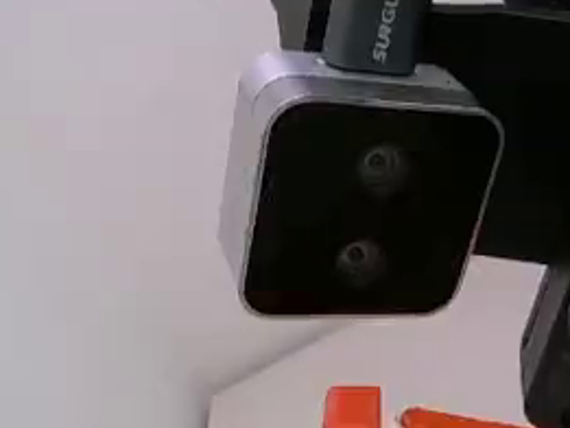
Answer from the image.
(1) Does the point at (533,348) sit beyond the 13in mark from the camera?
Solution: No.
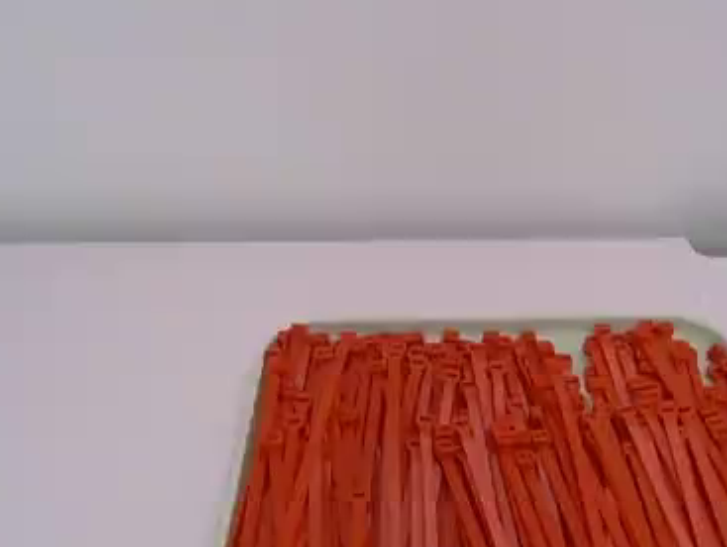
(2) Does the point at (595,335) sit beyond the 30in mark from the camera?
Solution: No.
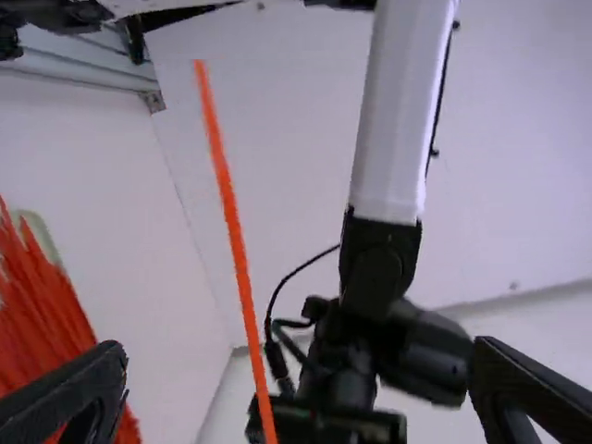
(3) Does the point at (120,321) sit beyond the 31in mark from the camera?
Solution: No.
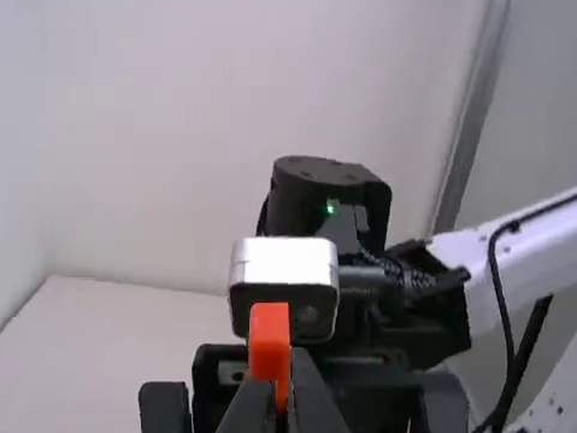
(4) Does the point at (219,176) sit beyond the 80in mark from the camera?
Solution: No.
